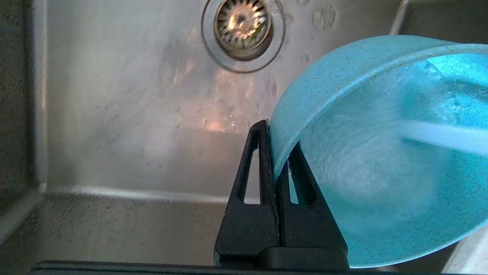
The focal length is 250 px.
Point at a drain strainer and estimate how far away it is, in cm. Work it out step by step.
Pixel: (243, 26)
Edge pixels: (203, 36), (283, 36)
Apparent span = 283 - 203 = 80 px
Real span ~ 11.1 cm
Depth = focal length * real span / apparent span = 250 * 11.1 / 80 = 34.7 cm
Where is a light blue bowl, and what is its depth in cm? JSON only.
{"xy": [404, 186], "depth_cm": 14.6}
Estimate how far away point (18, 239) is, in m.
0.255
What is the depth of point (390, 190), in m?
0.148
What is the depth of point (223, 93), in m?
0.352
